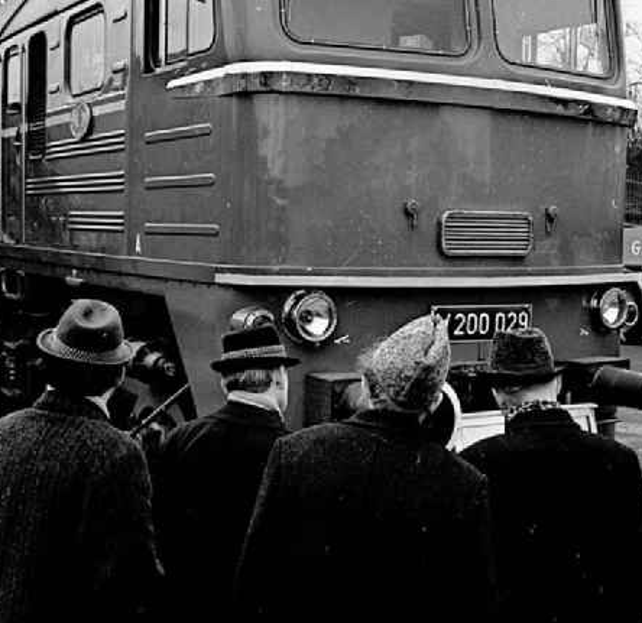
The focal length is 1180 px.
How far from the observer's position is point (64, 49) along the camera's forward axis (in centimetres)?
836

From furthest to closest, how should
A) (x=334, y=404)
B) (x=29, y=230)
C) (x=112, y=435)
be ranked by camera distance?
(x=29, y=230), (x=334, y=404), (x=112, y=435)

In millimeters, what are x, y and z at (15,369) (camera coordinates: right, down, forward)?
(-2443, 461, 9535)

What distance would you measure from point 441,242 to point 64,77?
339 cm

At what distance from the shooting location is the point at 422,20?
649 cm

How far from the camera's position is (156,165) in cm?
688

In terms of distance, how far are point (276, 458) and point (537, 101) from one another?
14.1 ft

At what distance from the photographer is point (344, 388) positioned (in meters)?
5.94

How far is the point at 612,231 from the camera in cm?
724

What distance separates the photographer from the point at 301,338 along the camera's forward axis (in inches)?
235

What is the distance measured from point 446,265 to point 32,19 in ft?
14.5

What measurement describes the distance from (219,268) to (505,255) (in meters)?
1.65

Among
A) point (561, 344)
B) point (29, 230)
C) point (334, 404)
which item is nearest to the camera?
point (334, 404)

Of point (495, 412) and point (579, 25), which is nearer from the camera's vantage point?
point (495, 412)

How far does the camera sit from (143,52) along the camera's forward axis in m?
7.00

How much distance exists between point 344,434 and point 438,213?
11.9 ft

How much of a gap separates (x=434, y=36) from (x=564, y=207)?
1.29 metres

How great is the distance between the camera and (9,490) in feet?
9.56

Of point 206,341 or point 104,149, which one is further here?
point 104,149

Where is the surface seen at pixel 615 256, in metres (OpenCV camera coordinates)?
(1.81, -0.34, 7.24)

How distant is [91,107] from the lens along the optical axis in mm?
7746

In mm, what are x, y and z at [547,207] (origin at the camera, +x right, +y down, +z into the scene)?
(1316, -606, 6850)

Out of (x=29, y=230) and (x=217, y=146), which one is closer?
(x=217, y=146)
